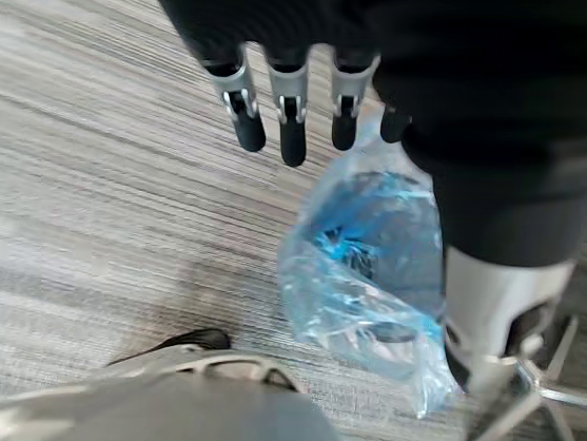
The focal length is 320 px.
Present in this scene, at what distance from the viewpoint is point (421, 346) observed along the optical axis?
0.275 metres

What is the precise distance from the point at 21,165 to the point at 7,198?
2.24 inches

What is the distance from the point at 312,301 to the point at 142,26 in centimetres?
64.6

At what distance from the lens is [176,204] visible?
578mm

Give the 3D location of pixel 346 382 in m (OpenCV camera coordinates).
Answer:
(0.098, 0.294, 0.577)

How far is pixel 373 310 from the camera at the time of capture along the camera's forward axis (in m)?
0.275

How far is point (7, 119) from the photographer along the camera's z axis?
0.551m

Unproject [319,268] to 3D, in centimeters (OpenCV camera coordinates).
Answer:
(2.6, 4.4, 29.3)

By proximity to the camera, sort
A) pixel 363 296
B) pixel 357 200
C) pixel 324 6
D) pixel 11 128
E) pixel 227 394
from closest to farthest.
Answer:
pixel 324 6, pixel 227 394, pixel 363 296, pixel 357 200, pixel 11 128

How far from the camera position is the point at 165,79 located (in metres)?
0.629

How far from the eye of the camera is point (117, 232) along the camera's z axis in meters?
0.547

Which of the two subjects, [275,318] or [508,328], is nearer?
[508,328]

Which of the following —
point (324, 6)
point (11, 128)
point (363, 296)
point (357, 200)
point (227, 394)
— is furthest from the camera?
point (11, 128)

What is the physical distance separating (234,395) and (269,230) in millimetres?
412

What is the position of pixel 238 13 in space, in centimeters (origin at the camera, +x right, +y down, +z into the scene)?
(-1.1, -4.2, 6.6)

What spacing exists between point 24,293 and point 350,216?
1.627 feet

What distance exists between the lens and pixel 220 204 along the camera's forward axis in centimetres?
59.6

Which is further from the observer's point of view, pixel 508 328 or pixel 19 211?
pixel 19 211

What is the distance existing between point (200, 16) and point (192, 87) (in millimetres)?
632

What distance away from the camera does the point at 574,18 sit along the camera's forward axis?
36 mm

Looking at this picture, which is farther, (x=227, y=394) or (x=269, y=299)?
(x=269, y=299)

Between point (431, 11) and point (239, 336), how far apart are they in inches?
22.35

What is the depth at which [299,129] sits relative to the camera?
160mm
